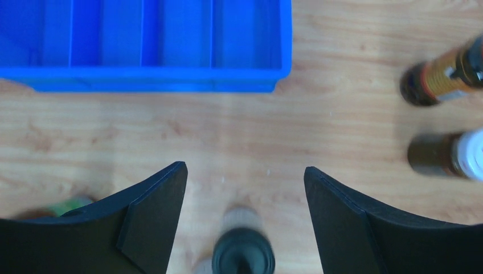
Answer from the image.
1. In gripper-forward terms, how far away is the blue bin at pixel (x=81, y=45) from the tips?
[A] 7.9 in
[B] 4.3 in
A
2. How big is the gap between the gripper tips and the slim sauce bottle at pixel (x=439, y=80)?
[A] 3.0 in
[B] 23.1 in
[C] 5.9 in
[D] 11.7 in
D
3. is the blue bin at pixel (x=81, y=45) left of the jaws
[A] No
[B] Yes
B
